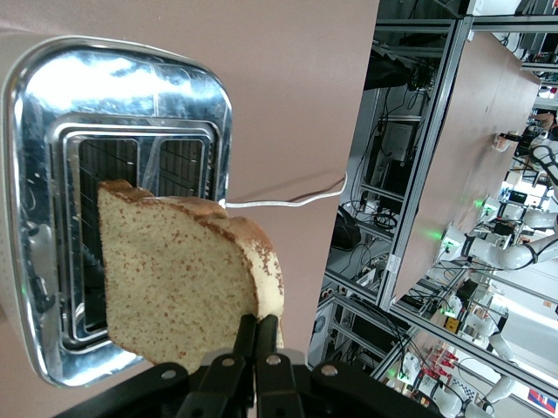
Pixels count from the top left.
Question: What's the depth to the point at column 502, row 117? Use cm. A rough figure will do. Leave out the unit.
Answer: 199

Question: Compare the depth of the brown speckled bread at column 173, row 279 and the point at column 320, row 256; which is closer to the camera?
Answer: brown speckled bread at column 173, row 279

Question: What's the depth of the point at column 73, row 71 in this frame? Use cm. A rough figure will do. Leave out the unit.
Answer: 18

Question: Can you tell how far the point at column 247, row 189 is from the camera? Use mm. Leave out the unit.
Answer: 573

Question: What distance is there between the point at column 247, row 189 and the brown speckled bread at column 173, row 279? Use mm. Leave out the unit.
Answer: 392

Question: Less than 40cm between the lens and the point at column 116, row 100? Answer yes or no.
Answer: yes

